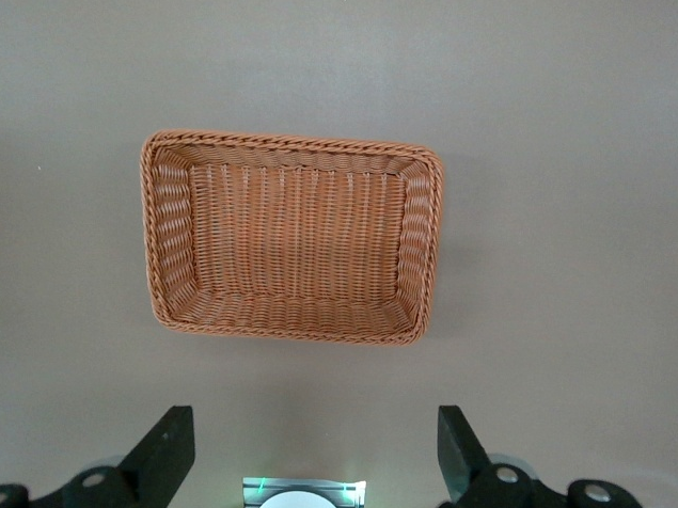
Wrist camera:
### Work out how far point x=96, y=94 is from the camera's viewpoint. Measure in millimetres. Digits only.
513

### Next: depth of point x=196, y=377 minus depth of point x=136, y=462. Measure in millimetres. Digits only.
493

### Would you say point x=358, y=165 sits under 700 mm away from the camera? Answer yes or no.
yes

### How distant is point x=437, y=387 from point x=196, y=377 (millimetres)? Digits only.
354

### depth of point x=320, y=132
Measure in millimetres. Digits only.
520

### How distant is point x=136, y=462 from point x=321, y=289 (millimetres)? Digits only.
455

